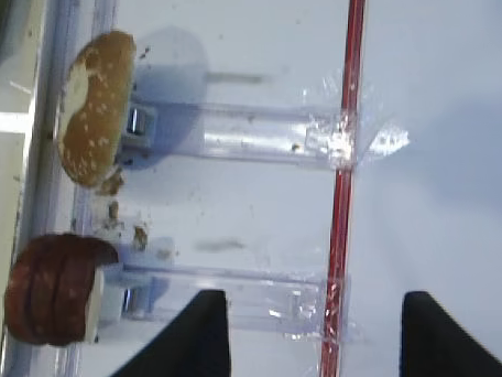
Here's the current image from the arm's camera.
(1) What's the distance to the patties at pixel column 54, row 288 from the camera position (inches)? Tell me briefly.
Solution: I'd estimate 11.3 inches.
(2) Estimate the patties at pixel column 54, row 288's real width, not how big it looks in the image. Measure in inches. Tell me briefly.
Solution: Around 1.6 inches across.
(3) Looking at this picture, how long is the patties at pixel column 54, row 288 (inches)? Tell me briefly.
Solution: 2.4 inches end to end.
